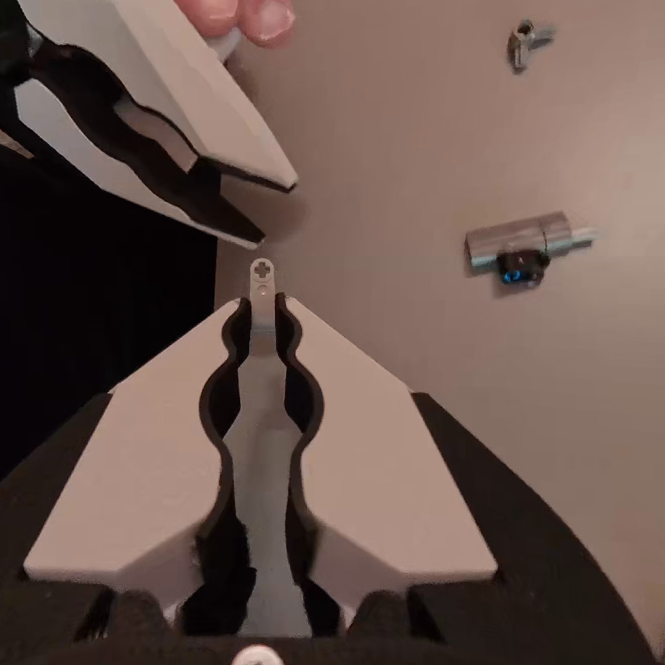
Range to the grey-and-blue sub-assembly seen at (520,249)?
0.182 metres

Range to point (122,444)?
0.077 metres

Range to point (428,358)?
0.190 metres

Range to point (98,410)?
0.084 metres

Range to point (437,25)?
0.221 metres

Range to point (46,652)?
0.049 metres

